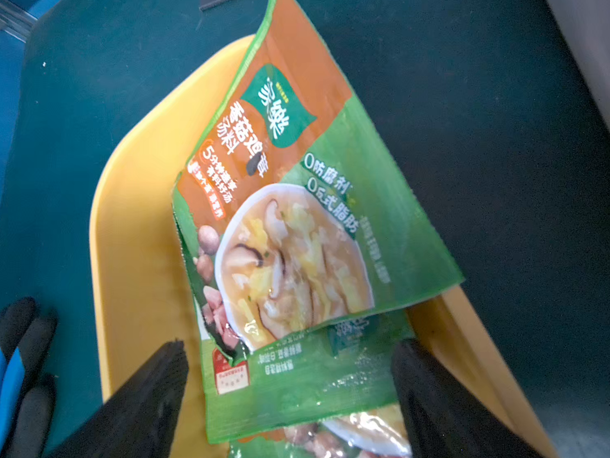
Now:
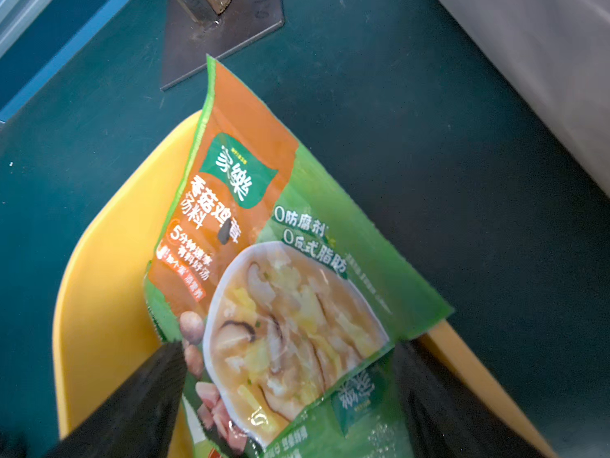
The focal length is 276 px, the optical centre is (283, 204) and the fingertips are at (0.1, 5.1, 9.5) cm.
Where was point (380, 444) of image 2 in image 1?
[364, 368]
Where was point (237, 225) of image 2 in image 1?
[266, 161]
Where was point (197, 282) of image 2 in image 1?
[219, 203]
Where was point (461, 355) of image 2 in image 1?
[465, 315]
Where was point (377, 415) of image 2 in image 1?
[365, 347]
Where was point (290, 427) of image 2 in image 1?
[281, 342]
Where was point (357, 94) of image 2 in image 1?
[407, 48]
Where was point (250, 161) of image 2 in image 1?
[292, 101]
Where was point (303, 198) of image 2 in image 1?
[335, 152]
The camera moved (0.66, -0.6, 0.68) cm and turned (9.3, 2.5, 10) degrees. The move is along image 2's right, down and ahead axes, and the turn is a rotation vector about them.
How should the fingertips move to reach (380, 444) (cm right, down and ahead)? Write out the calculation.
Same point in image 1: (364, 368)
Lens distortion: small
With the camera's turn undone = (364, 368) rotated by (-9.3, -2.5, -10) degrees = (394, 414)
Disparity in y = 414 - 444 = -30 px
Pixels from centre = 414 - 204 = 210 px
Depth = (focal length × move down - pixels from centre × move ahead) / disparity = (276 × (-0.6) - 210 × 0.68) / (-30) = (-165.6 - 142.8) / (-30) = -308.4 / (-30) = 10.3 cm
Right of the camera ≈ 3.6 cm
Down from the camera ≈ 8.4 cm
From the fingertips = (right, down, depth) - fingertips = (3.6, 8.4, 10.3) - (0.1, 5.1, 9.5) = (3.5, 3.3, 0.8) cm
Would the fingertips close on that exact spot? no
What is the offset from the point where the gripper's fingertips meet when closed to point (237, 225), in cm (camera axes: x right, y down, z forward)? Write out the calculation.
Same point in image 1: (266, 161)
Lens distortion: small, but non-square pixels can throw off triangulation
Depth ≈ 12.3 cm
Right of the camera = (x - centre x) × depth / focal length = (237 - 283) × 12.3 / 276 = -2.1 cm
Down from the camera = (y - centre y) × depth / focal length = (225 - 204) × 12.3 / 276 = 0.9 cm
From the fingertips = (right, down, depth) - fingertips = (-2.1, 0.9, 12.3) - (0.1, 5.1, 9.5) = (-2.2, -4.2, 2.8) cm
Would the fingertips close on that exact spot? no
